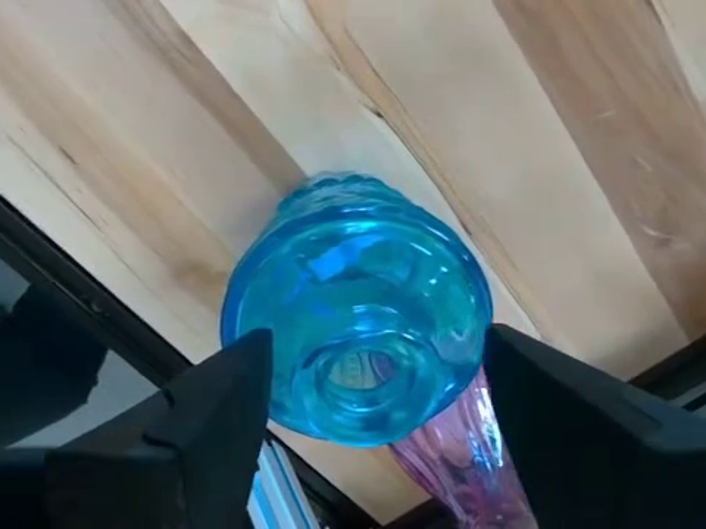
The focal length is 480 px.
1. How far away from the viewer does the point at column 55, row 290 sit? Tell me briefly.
Around 192 millimeters.
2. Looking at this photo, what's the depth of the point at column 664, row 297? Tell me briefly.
It's about 218 millimeters away.
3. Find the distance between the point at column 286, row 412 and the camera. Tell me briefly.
The camera is 110 millimeters from the point at column 286, row 412.
